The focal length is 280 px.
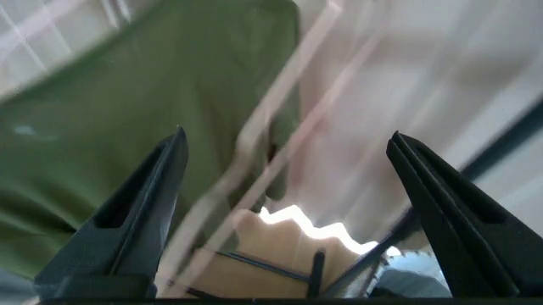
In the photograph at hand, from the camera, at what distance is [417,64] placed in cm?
52.0

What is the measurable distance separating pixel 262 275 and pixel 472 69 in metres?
0.849

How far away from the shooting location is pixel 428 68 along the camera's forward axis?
520 mm

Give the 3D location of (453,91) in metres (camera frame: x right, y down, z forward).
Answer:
(0.364, -0.125, 0.549)

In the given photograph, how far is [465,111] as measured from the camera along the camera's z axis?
58.1cm

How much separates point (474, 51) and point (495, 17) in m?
0.060

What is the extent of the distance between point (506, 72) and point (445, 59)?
11.0 cm

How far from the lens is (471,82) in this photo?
0.525 meters

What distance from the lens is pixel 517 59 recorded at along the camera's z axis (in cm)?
47.3

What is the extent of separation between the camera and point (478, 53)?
1.567ft

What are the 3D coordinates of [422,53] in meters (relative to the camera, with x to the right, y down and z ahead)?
(0.276, -0.183, 0.501)

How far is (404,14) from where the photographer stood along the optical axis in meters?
0.452

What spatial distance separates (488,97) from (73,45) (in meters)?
0.925

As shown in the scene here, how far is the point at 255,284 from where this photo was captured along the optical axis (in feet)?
3.139

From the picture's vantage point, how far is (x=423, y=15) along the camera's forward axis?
44.7 centimetres

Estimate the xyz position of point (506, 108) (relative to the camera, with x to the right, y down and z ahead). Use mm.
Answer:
(473, -92, 554)
